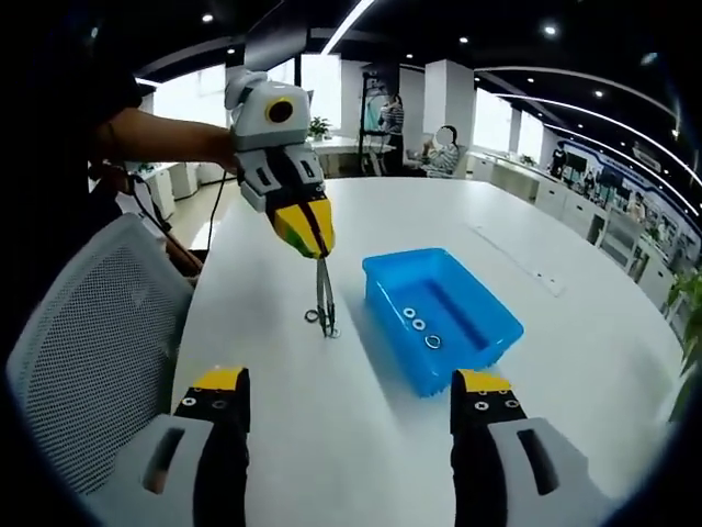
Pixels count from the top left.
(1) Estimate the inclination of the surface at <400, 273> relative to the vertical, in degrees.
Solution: 8
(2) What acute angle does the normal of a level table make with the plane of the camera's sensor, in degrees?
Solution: 34
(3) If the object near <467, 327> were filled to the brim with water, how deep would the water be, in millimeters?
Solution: 49
